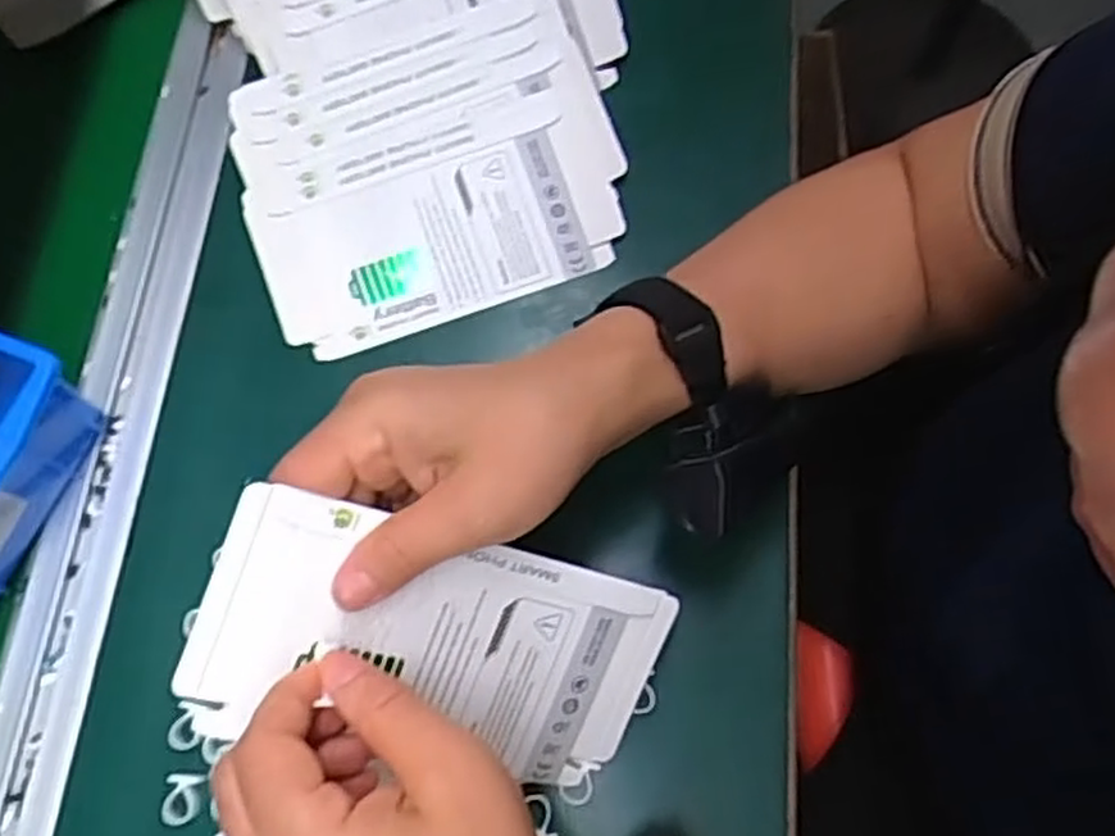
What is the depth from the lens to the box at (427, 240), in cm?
45.4
